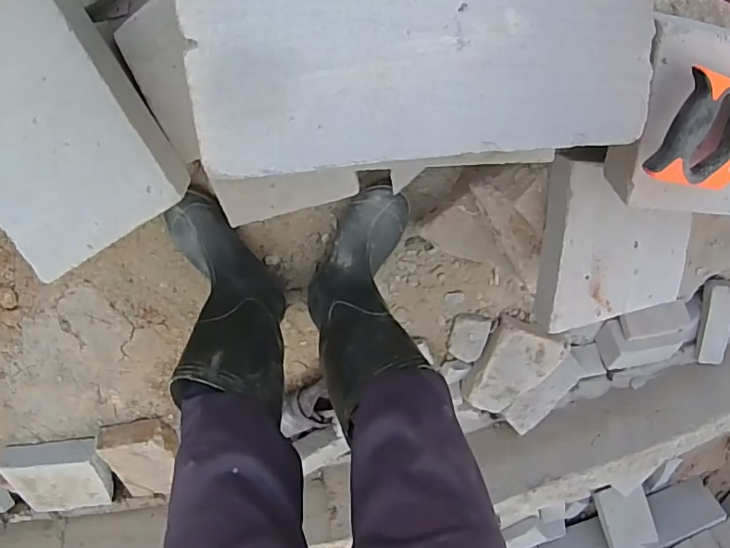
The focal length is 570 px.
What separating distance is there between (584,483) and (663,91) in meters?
0.930

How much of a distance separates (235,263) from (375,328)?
0.876 ft

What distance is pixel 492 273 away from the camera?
1112mm

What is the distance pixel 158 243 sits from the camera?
99.4 cm

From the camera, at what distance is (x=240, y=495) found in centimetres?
54.9

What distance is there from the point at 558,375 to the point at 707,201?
0.706 meters

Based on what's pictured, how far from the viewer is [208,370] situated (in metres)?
0.705

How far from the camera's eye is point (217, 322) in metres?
0.802

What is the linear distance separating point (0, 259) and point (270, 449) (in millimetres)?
742

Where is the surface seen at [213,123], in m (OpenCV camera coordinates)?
(-0.084, -0.085, 0.305)

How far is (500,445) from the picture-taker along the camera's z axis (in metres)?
1.224

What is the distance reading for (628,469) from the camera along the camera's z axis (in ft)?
3.705

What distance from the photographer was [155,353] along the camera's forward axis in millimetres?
1079

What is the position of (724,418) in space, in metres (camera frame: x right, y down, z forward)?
(0.869, 0.329, 1.137)

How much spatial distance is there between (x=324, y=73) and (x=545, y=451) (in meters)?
1.086

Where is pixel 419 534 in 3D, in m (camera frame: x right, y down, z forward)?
(0.054, 0.244, 0.497)

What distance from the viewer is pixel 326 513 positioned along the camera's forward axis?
1.165 meters
